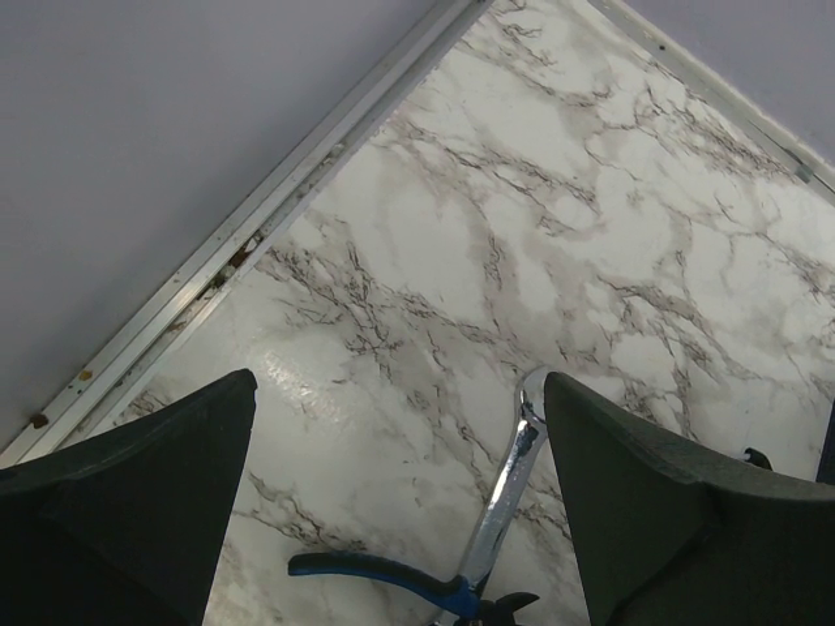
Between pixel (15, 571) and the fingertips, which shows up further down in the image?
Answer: pixel (15, 571)
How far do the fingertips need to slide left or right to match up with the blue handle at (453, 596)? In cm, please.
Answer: 2.5 right
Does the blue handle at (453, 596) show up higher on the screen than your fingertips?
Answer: no
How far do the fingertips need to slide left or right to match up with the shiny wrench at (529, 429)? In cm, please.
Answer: 8.0 right
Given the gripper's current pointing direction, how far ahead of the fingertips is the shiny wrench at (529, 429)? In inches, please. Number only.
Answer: 3.3
